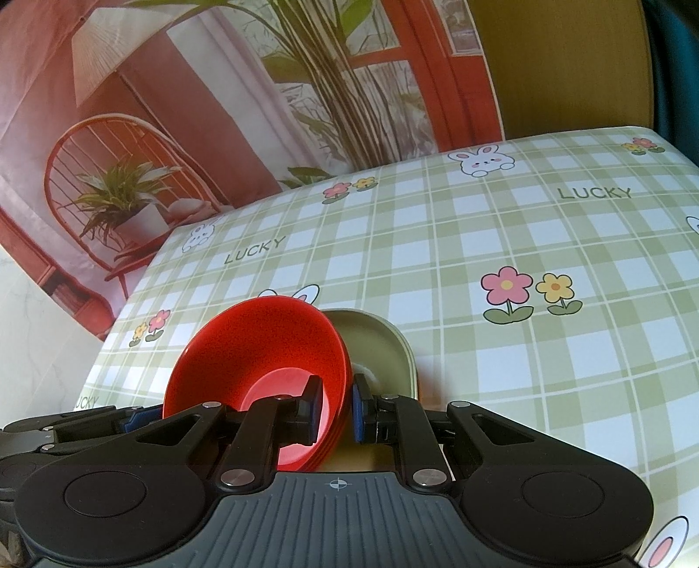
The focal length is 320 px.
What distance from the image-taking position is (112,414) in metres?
0.160

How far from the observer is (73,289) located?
738 mm

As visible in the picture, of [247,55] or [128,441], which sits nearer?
[128,441]

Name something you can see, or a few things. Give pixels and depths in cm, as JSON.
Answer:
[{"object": "green-and-white plaid cloth", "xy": [481, 245], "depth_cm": 26.5}, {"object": "olive-green dish", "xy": [385, 350], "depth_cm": 17.8}]

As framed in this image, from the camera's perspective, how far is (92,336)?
3.216 feet

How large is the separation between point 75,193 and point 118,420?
0.641 metres

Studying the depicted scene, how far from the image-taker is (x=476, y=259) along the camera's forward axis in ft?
0.845

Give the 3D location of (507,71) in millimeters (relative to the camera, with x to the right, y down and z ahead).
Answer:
(247, -330, 326)

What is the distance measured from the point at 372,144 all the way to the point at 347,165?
0.200ft

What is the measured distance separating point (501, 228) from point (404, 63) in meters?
0.273

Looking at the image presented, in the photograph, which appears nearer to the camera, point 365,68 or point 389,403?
point 389,403

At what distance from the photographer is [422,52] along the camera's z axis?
33.0 centimetres

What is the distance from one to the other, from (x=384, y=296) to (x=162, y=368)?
25.9 centimetres

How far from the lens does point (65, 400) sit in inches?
35.81

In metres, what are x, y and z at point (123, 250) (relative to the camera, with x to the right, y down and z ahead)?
(-0.518, -0.131, 0.680)

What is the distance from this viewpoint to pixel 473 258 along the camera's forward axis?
0.260 metres

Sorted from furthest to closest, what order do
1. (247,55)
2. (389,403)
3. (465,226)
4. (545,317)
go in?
(247,55), (465,226), (545,317), (389,403)

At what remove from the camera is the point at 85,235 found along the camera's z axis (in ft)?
2.016
